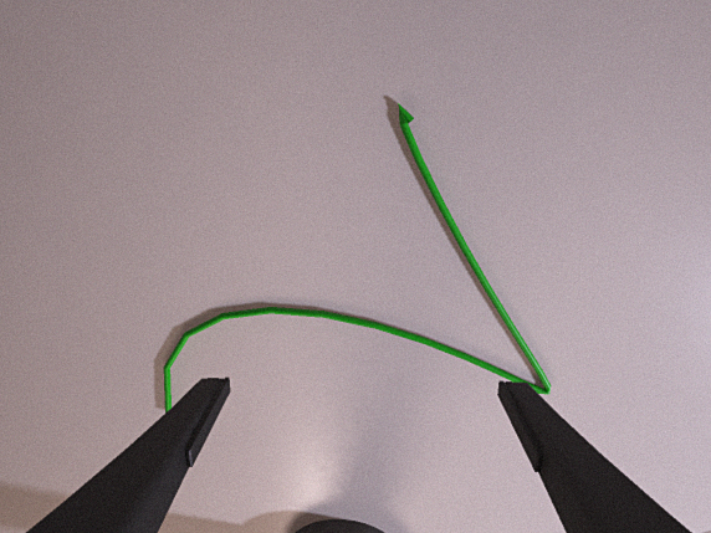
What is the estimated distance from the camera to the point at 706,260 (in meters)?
0.220

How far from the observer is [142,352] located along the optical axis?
272 millimetres

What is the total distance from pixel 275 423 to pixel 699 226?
0.257m

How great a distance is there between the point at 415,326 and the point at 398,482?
0.124 m

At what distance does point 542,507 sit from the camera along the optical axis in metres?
0.303

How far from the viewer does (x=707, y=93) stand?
0.617ft

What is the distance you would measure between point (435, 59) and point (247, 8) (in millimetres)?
82

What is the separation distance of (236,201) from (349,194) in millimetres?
58

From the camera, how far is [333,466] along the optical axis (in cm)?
30.1

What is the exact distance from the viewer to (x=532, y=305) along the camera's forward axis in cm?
23.8

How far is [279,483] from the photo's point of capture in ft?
1.026

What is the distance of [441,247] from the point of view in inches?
8.97

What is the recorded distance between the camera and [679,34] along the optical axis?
180 millimetres

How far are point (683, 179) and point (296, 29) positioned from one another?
0.186 meters

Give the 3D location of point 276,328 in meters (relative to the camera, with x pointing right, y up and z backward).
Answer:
(-0.045, -0.035, -0.257)

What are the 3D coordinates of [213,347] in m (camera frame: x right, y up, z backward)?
(-0.084, -0.048, -0.266)

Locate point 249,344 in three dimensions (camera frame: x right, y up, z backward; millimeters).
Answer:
(-62, -46, -264)

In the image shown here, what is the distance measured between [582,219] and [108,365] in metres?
0.282
